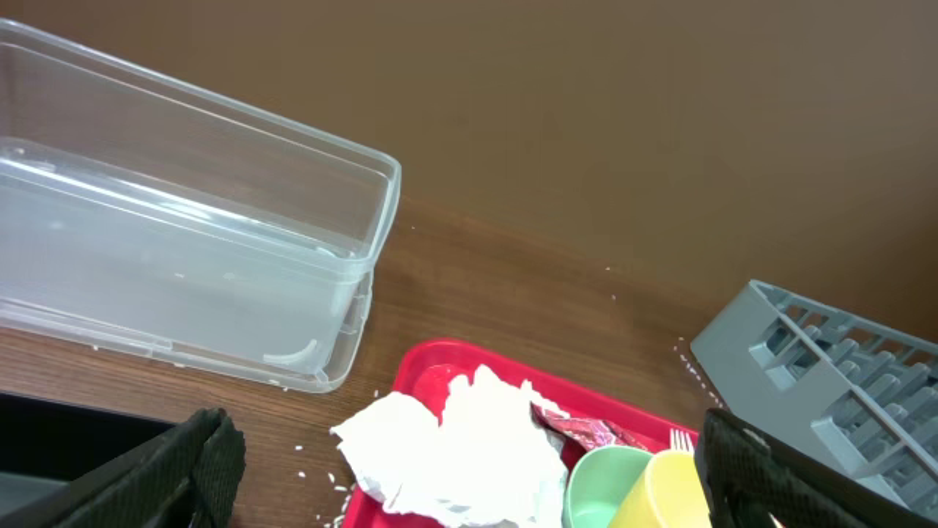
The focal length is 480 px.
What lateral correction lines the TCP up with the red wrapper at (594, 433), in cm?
Probably 8.8 centimeters right.
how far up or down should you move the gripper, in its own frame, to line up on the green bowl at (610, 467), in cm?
Go 17.2 centimeters down.
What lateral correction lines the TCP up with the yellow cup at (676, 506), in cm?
Probably 11.4 centimeters right.
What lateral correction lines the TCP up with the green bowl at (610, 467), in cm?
Probably 8.9 centimeters right.
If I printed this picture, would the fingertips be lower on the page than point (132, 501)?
No.
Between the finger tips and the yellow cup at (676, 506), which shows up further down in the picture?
In the picture, the yellow cup at (676, 506) appears further down.
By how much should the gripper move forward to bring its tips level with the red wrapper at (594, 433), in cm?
I'd say 17.8 centimeters.
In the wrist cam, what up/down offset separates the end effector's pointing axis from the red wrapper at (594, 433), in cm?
About 18.2 centimeters down.
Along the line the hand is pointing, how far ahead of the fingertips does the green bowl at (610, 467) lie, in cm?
14.1 centimeters forward.
